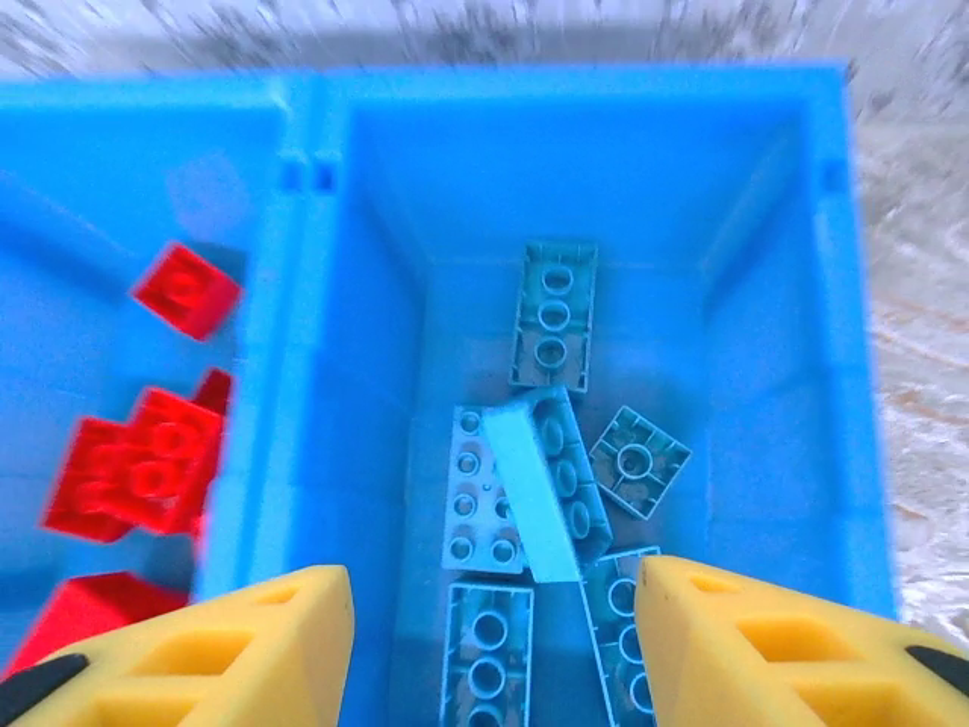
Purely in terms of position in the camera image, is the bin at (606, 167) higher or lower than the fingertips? Higher.
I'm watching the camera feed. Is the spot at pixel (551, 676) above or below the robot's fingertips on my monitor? Below.
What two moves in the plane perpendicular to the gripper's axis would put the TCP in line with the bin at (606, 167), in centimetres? Right: 4.0 centimetres and up: 4.7 centimetres.
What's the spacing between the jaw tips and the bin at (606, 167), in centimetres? 15.2 centimetres.
